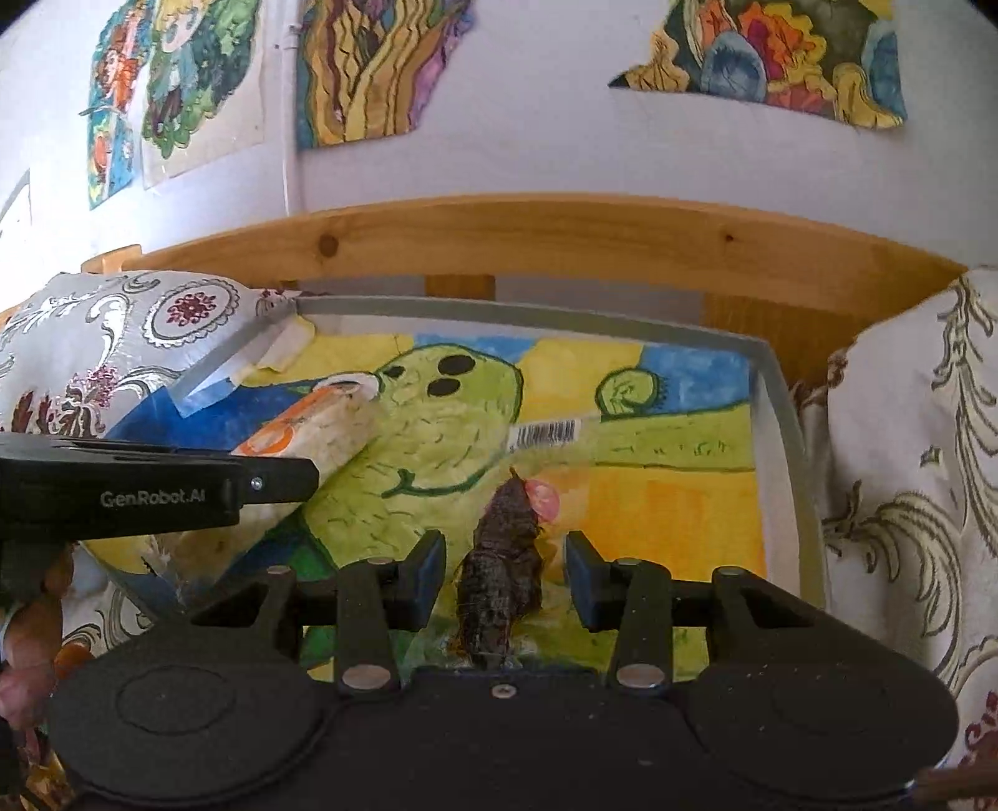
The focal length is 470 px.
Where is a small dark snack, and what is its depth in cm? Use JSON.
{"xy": [500, 570], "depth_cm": 13.0}
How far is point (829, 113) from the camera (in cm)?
21.8
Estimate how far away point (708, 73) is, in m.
0.239
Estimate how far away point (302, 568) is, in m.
0.177
